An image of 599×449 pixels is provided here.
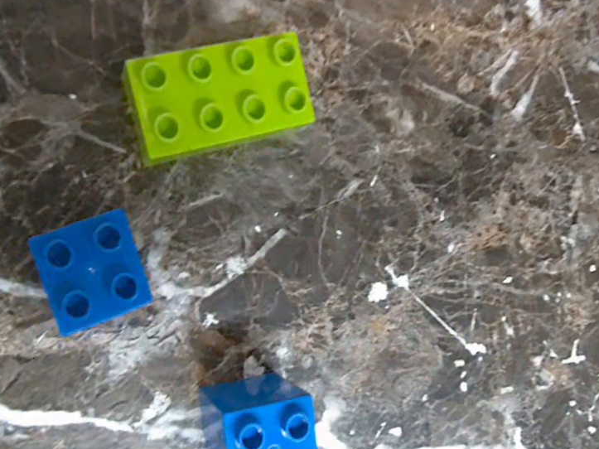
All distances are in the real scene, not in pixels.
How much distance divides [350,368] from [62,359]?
0.377ft

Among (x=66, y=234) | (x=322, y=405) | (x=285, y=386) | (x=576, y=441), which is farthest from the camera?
(x=576, y=441)

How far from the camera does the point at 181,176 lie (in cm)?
21.0

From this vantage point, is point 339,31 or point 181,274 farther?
point 339,31

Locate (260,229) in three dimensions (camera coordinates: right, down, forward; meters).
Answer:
(-0.017, 0.002, 0.222)

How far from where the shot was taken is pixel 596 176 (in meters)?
0.290

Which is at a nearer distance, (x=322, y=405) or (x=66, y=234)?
(x=66, y=234)

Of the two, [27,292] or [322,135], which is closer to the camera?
[27,292]

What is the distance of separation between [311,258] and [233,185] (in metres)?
0.043

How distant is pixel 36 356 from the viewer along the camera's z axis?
7.37 inches

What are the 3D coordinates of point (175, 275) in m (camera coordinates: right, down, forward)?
(-0.048, 0.019, 0.208)

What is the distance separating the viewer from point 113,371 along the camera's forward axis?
197 millimetres

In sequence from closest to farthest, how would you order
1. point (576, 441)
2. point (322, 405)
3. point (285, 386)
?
point (285, 386) → point (322, 405) → point (576, 441)

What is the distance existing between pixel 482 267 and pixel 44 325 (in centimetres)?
18.9

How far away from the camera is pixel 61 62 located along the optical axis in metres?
0.196

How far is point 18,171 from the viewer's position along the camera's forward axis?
18.8 centimetres

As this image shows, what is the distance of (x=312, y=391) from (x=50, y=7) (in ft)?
0.551

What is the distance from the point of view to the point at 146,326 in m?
0.202

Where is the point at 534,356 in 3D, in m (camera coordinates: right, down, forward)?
(0.111, 0.060, 0.272)

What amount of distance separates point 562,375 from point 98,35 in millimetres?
252

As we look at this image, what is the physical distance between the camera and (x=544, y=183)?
0.278 metres

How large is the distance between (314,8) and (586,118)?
0.148 m

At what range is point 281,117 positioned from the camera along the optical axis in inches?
8.11
